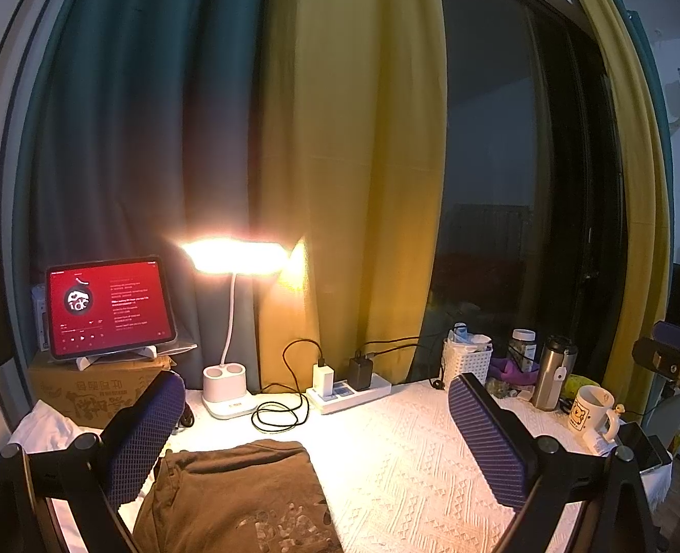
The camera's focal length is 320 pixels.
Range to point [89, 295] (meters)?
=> Depth: 0.428 m.
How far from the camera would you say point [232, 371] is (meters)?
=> That's 0.611 m.
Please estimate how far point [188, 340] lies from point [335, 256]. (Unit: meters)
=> It comes to 0.323 m.
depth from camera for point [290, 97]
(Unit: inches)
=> The camera is 18.3 in from point [290, 97].
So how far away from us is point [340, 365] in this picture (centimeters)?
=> Close to 68.7 cm.
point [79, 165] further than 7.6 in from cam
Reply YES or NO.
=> YES
